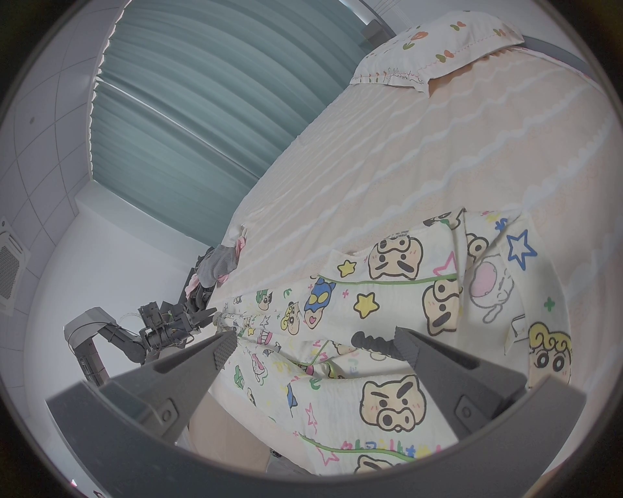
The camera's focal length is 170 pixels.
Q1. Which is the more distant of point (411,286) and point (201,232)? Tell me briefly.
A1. My answer is point (201,232).

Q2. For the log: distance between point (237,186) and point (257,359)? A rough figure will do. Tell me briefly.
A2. Straight line: 187 centimeters.

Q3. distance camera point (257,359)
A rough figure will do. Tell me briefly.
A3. The camera is 22 centimeters from point (257,359).

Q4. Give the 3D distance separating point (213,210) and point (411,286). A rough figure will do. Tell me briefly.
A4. approx 235 centimeters

